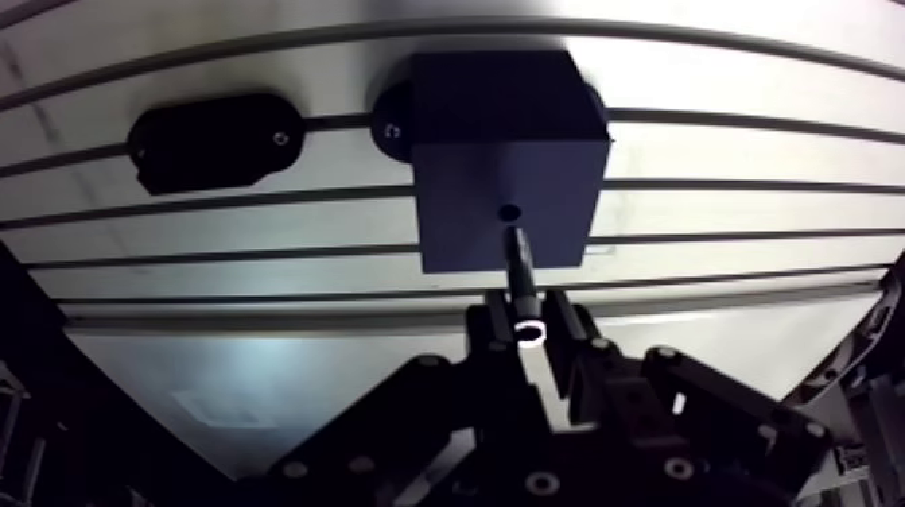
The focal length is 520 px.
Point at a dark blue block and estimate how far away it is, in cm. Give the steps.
Position in the image: (511, 143)
Endpoints: (412, 163), (606, 156)
Size in pixels = √((606 − 412)² + (163 − 156)²) = 194 px
Actual size ≈ 7.3 cm
Depth = focal length × actual size / size in pixels = 520 × 7.3 / 194 = 19.6 cm
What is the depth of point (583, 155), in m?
0.184
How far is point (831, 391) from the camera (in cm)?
256.8
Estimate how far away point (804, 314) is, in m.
0.391
